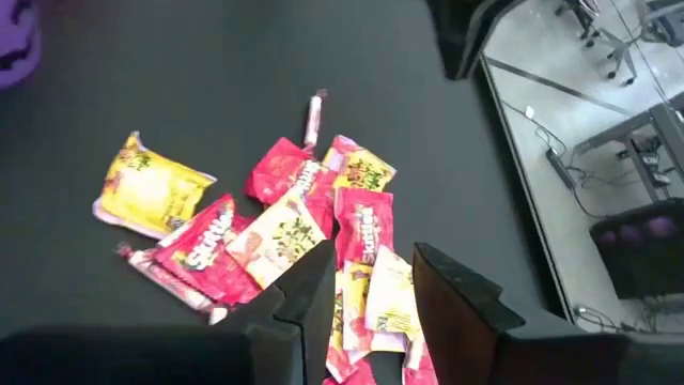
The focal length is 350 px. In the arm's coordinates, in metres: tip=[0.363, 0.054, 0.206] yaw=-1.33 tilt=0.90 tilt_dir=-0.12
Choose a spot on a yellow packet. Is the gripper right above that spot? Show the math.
Yellow packet: at (390, 309)
Going straight down, the gripper lands at: (254, 322)
Offset right in the picture ~ 0.120 m
Offset up in the picture ~ 0.014 m
Picture right, in the arm's axes = (cos(yaw), sin(yaw)) = (cos(-1.33), sin(-1.33)) = (0.238, -0.971)
Picture up, in the arm's axes = (-sin(yaw), cos(yaw)) = (0.971, 0.238)
Move = offset right * picture right + offset up * picture up = 0.120 * (0.238, -0.971) + 0.014 * (0.971, 0.238) = (0.042, -0.113) m
Goal = tip + move = (0.363, 0.054) + (0.042, -0.113) = (0.405, -0.059) m
Length of the move = sqrt(0.042**2 + (-0.113)**2) = 0.121 m
Lined up (within 0.02 m)? 0.121 >= 0.02, so no
